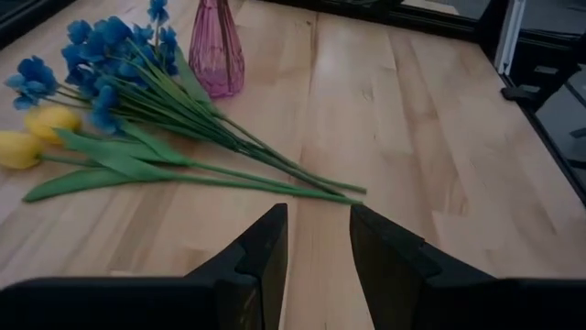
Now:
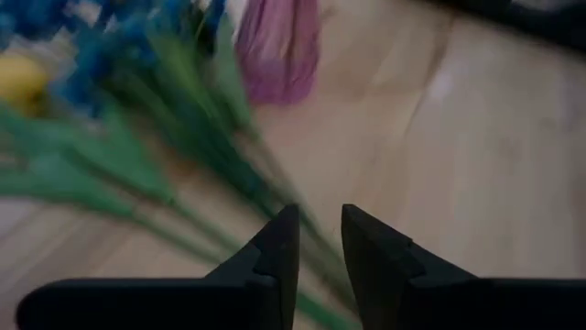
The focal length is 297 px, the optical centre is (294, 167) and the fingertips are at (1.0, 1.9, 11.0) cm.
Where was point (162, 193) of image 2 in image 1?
[186, 162]
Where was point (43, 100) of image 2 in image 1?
[81, 128]
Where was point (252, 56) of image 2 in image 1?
[202, 71]
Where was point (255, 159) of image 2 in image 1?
[232, 130]
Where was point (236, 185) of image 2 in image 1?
[229, 147]
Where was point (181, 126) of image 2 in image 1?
[182, 121]
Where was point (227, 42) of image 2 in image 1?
[185, 65]
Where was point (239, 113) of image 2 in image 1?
[210, 106]
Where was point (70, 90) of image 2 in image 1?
[101, 118]
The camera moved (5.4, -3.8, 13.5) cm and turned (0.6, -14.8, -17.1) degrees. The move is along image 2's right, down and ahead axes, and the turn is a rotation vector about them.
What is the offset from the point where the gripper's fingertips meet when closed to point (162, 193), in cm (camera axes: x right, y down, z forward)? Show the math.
Same point in image 1: (186, 162)
Lens distortion: small
Without the rotation = (186, 162) rotated by (-0.6, 14.8, 17.1) degrees = (271, 146)
Shift in x = 271 − 162 = 109 px
Pixels from centre = 271 − 294 = -23 px
Depth = (focal length × move right − pixels from centre × move ahead) ÷ shift = (297 × 5.4 − (-23) × 13.5) ÷ 109 = (1603.8 − (-310.5)) ÷ 109 = 1914.3 ÷ 109 = 17.6 cm
Right of the camera = (x − centre x) × depth ÷ focal length = (162 − 294) × 17.6 ÷ 297 = -7.8 cm
Down from the camera = (y − centre y) × depth ÷ focal length = (193 − 167) × 17.6 ÷ 297 = 1.5 cm
From the fingertips = (right, down, depth) − fingertips = (-7.8, 1.5, 17.6) − (1.0, 1.9, 11.0) = (-8.8, -0.4, 6.6) cm
Is that point where the fingertips would close? no
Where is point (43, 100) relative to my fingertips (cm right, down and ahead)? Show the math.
Same point in image 1: (81, 128)
Lens distortion: small
Without the rotation = (81, 128) rotated by (-0.6, 14.8, 17.1) degrees = (197, 93)
Shift in x = 197 − 43 = 154 px
Pixels from centre = 197 − 294 = -97 px
Depth = (focal length × move right − pixels from centre × move ahead) ÷ shift = (297 × 5.4 − (-97) × 13.5) ÷ 154 = (1603.8 − (-1309.5)) ÷ 154 = 2913.3 ÷ 154 = 18.9 cm
Right of the camera ≈ -16.2 cm
Down from the camera ≈ -4.3 cm
From the fingertips = (right, down, depth) − fingertips = (-16.2, -4.3, 18.9) − (1.0, 1.9, 11.0) = (-17.2, -6.2, 7.9) cm
Is that point where the fingertips would close? no
